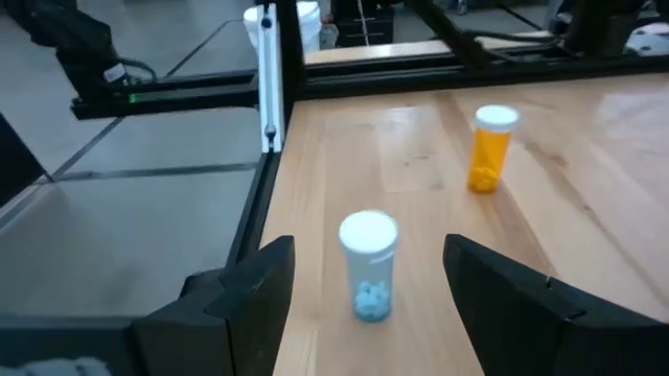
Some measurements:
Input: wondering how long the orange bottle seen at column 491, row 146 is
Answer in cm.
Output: about 6.5 centimeters
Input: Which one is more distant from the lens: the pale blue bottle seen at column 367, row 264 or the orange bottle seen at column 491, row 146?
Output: the orange bottle
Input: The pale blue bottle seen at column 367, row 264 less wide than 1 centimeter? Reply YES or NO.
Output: NO
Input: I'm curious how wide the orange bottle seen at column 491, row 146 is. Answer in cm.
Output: about 2.3 centimeters
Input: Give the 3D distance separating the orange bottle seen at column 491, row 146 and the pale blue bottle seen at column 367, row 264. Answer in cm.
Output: about 13.4 centimeters
